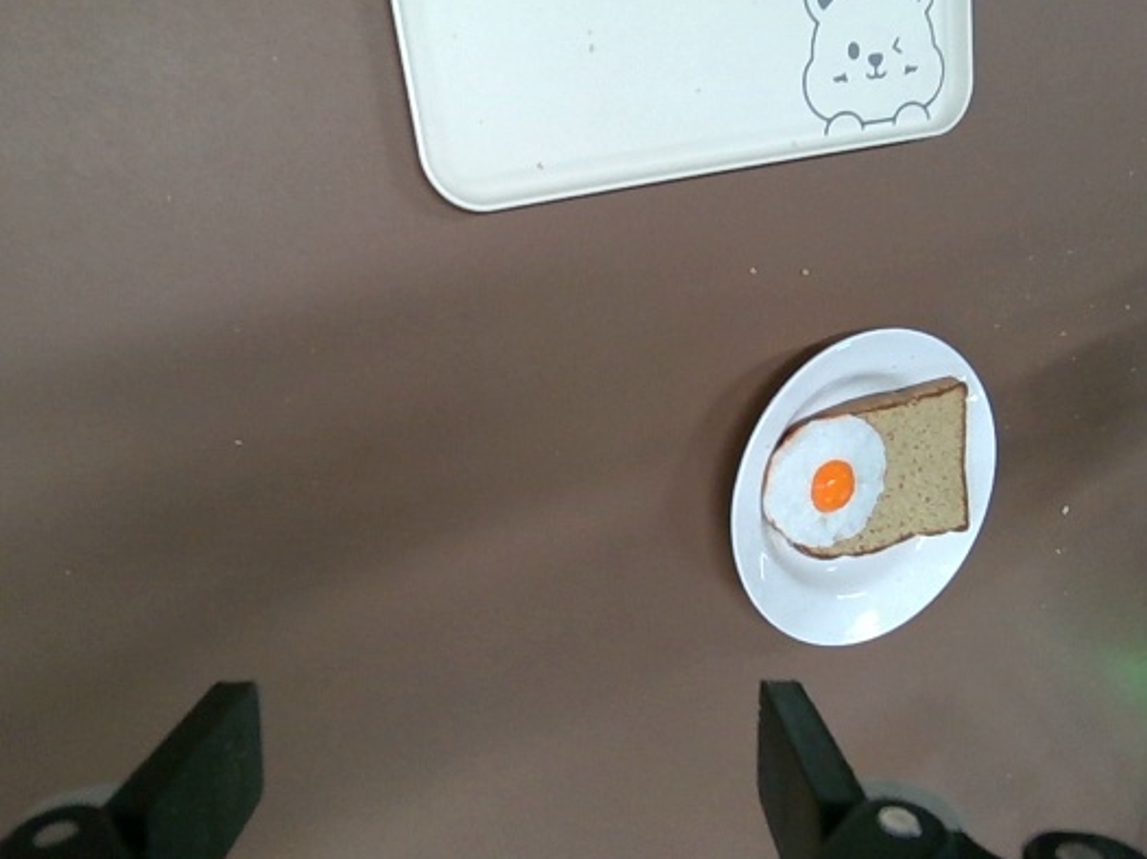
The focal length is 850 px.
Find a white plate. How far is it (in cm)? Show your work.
Position in the image: (855, 598)
Opposite edges: (789, 635), (936, 340)
Span in pixels = sqrt((936 - 789)**2 + (635 - 340)**2) = 330 px
Physical span ~ 22.3 cm
Depth = focal length * physical span / span in pixels = 850 * 22.3 / 330 = 57.4 cm
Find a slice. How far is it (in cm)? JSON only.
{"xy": [919, 424], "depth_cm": 57.0}
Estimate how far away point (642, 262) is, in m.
0.505
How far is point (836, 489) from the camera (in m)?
0.559
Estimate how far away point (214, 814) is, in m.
0.132
